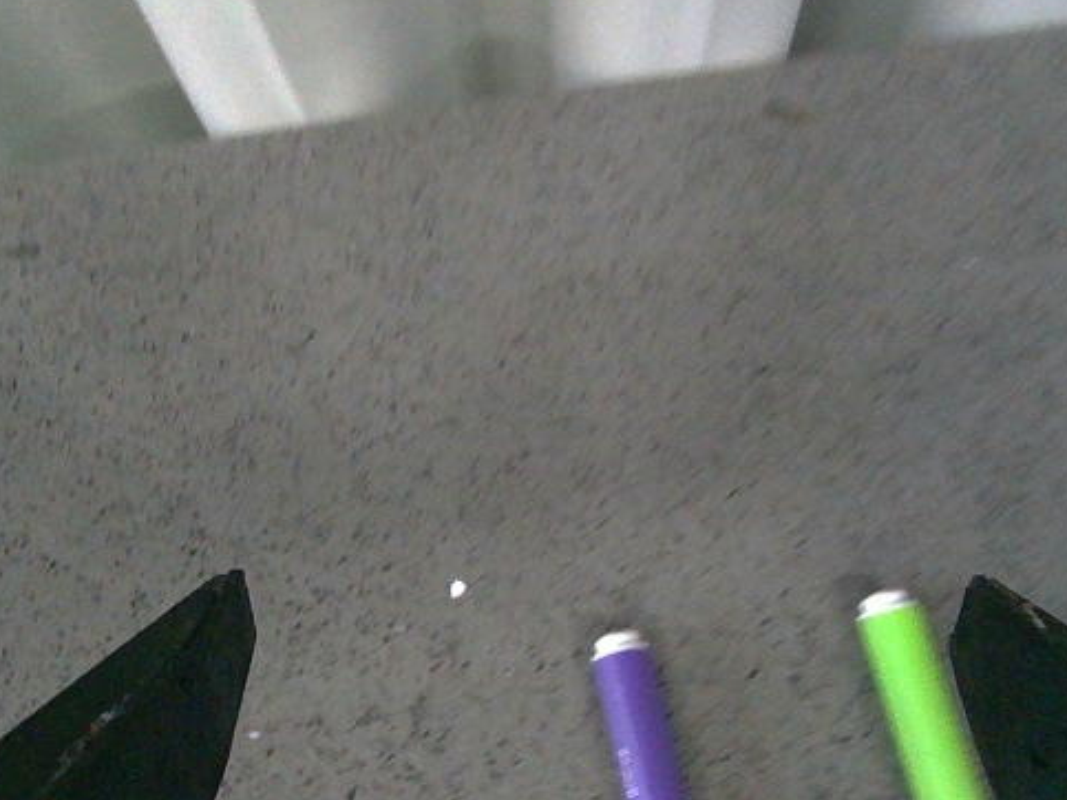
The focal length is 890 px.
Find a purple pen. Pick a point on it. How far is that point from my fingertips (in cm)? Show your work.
Where the fingertips would meet: pixel (591, 611), depth ≈ 10.2 cm
Purple pen: pixel (626, 672), depth ≈ 22.9 cm
Ahead = object depth - fingertip depth = 22.9 - 10.2 = 12.7 cm
Right of the fingertips ≈ 2.0 cm
Down from the fingertips ≈ 4.3 cm
Straight-line distance = √(ahead² + right² + down²) = √(12.7² + 2.0² + 4.3²) = 13.6 cm
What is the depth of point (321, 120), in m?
0.34
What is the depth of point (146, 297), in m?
0.31
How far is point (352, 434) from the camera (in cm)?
27.9
